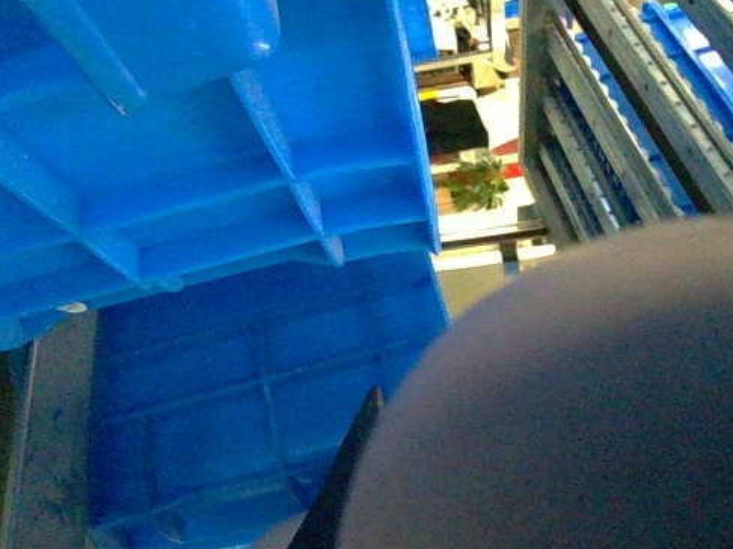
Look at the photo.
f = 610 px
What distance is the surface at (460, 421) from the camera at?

6.3 cm.

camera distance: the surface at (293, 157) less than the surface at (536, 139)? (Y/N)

Y.

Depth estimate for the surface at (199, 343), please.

27.4 cm.

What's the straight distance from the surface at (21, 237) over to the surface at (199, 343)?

14.3 cm.

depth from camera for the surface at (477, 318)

7.2 cm.

